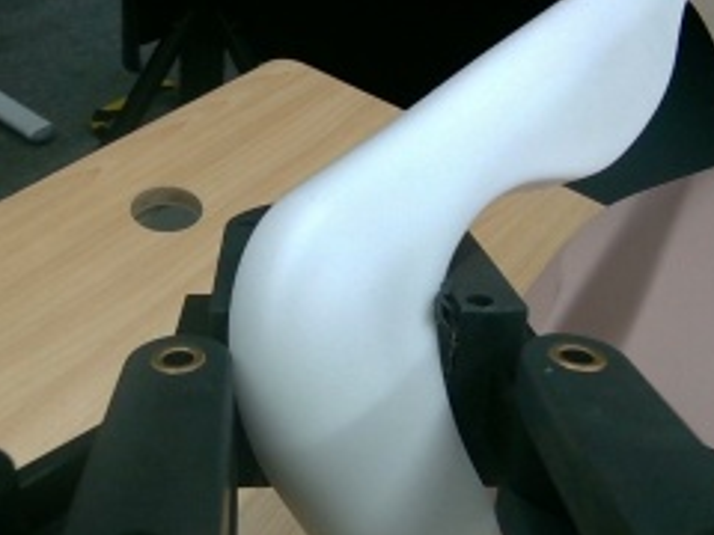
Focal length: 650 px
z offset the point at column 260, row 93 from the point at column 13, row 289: 8 in
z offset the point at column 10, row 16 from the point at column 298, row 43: 21 in
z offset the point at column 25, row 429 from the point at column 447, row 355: 9 in
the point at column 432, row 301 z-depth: 4 in
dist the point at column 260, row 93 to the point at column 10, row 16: 69 in
